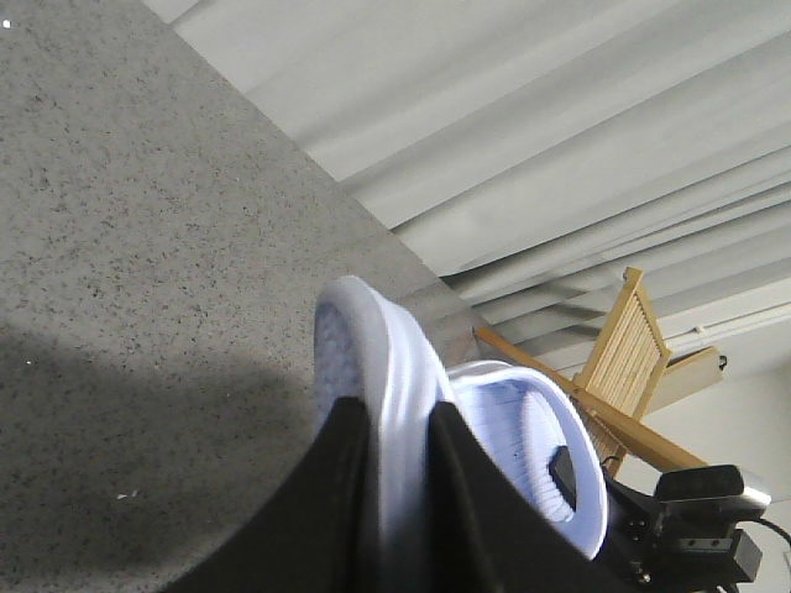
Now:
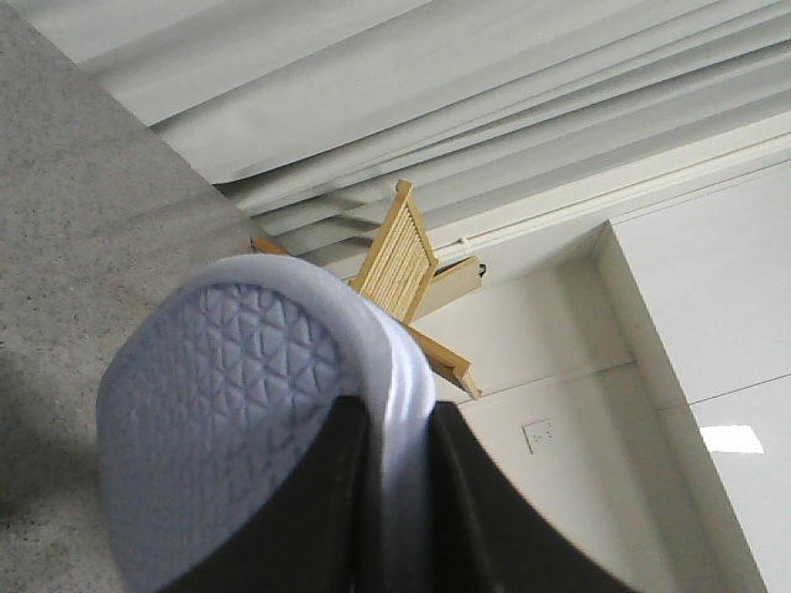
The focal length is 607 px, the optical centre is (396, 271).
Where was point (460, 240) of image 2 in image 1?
[696, 329]
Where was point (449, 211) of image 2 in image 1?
[681, 298]
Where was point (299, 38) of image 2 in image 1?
[528, 141]
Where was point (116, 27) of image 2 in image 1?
[371, 150]
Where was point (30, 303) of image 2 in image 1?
[306, 390]
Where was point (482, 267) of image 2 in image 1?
[722, 359]
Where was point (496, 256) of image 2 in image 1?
[738, 347]
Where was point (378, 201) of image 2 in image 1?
[602, 289]
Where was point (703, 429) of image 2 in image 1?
out of view
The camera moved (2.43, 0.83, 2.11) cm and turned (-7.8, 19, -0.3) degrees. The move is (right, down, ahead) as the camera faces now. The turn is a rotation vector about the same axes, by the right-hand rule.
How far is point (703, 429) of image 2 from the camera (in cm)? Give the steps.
Match in image 1: out of view, so can't triangulate
Depth by eye ≈ 146.6 cm
